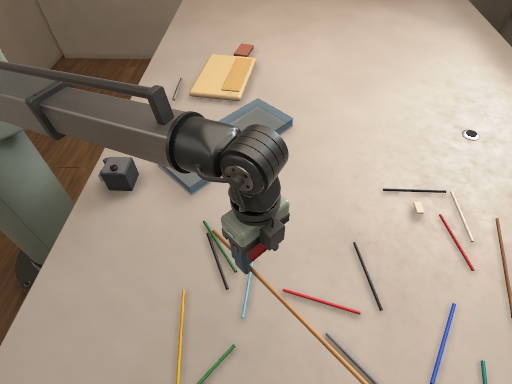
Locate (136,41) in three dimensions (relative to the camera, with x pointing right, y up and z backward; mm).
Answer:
(-1004, 1264, -2785)

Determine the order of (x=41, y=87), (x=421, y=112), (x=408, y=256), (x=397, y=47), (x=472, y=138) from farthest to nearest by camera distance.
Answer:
(x=397, y=47) → (x=421, y=112) → (x=472, y=138) → (x=408, y=256) → (x=41, y=87)

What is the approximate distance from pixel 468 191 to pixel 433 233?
0.650 feet

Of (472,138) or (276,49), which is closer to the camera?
(472,138)

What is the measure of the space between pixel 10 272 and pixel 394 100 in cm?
186.1

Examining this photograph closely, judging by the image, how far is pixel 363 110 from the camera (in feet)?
3.838

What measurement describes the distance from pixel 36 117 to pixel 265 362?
60.2cm

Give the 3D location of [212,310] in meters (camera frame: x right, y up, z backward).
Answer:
(-0.094, -0.256, -0.717)

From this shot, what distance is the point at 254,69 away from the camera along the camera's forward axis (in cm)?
136.5

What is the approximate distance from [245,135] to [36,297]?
67.3cm

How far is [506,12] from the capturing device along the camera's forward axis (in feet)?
8.040

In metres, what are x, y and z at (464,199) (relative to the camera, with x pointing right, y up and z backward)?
(0.567, -0.020, -0.902)

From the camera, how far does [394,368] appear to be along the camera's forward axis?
0.637 metres

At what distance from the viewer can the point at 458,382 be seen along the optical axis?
0.619m

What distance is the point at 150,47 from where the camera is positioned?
2818 millimetres

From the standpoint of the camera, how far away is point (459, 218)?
33.90 inches

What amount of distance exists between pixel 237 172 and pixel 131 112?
0.201m

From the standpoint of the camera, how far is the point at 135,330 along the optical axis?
2.272 ft

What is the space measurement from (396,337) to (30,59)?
3105 millimetres

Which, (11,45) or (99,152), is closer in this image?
(99,152)

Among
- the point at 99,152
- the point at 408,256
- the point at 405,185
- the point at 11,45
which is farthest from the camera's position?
the point at 11,45

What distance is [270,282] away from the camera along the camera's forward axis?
756mm

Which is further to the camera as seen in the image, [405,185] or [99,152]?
[99,152]
